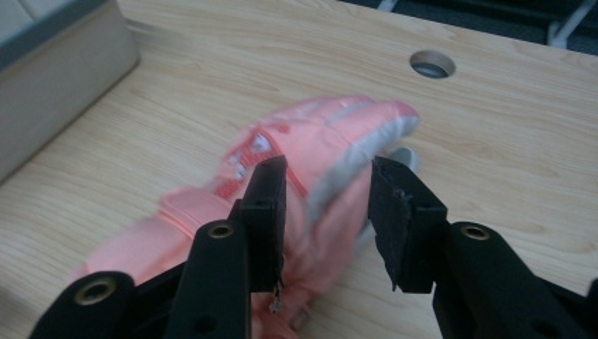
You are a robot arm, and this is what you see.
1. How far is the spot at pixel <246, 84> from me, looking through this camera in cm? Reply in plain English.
31.9cm.
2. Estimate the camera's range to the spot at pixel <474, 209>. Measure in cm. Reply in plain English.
It's 23.9cm away.
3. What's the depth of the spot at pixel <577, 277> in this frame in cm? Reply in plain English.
The depth is 21.1cm.
